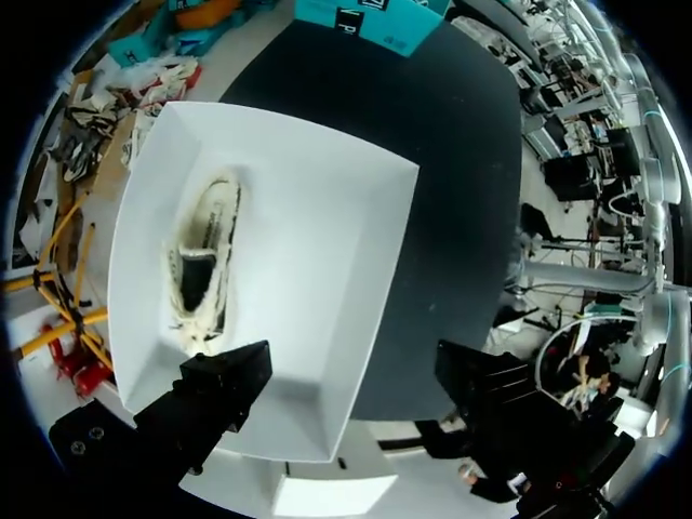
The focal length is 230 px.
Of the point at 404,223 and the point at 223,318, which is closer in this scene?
the point at 404,223

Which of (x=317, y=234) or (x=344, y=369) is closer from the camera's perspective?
(x=344, y=369)

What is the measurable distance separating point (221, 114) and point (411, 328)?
0.432m

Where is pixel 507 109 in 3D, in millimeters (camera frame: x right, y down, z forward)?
(497, -501, 475)

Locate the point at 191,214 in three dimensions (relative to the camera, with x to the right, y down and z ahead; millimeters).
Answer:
(-217, -69, 247)

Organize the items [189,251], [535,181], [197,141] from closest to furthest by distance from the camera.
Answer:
[189,251] → [197,141] → [535,181]

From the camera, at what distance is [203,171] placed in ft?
0.878

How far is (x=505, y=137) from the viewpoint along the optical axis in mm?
464

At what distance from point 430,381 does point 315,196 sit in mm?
431

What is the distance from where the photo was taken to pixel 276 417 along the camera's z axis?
0.891ft

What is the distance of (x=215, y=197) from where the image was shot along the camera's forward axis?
0.869ft

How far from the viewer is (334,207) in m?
0.334

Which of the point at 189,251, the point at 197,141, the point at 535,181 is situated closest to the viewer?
the point at 189,251

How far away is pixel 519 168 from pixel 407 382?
64.2 centimetres

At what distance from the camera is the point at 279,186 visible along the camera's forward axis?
30.6 cm

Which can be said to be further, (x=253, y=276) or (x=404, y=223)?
(x=253, y=276)

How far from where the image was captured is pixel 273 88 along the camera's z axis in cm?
28.9

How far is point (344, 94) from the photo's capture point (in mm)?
328

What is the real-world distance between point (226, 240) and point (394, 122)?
0.347 metres

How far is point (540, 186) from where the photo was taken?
5.446ft

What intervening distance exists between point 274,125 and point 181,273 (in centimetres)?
19.4

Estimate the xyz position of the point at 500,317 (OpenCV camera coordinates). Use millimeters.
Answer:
(828, 290, 1071)

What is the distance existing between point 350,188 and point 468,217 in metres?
0.262
